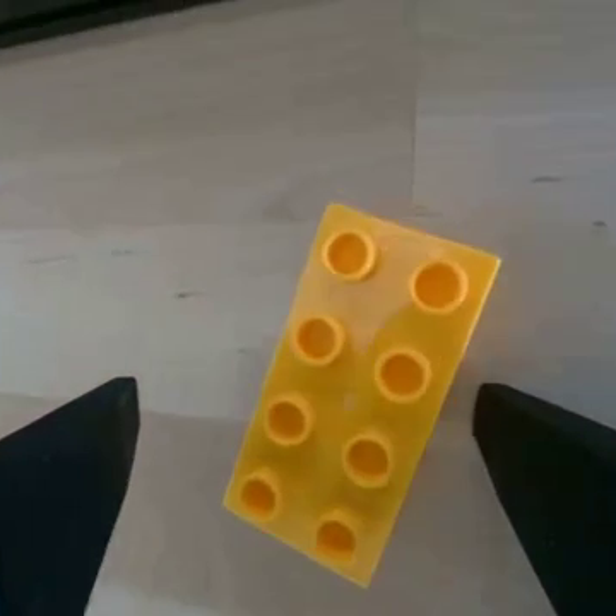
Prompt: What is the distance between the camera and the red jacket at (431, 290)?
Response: can't see any red jacket

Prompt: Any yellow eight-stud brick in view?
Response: yep

